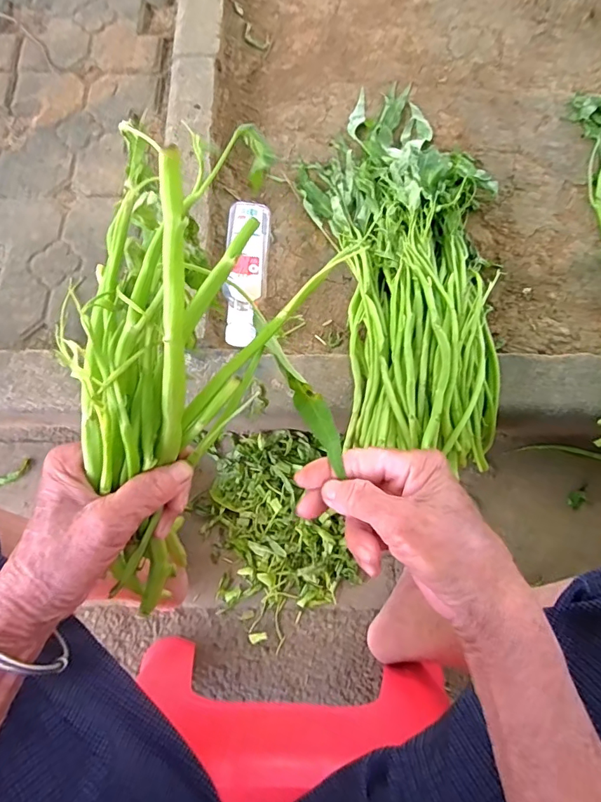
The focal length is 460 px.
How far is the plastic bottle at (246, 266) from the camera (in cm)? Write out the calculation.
Endpoints: (250, 202), (240, 348)
Real span ≈ 20.7 cm
Span in the image = sqrt((250 - 240)^2 + (348 - 202)^2) = 146 px
Distance from the camera = focal length * real span / span in the image = 460 * 20.7 / 146 = 65.2 cm
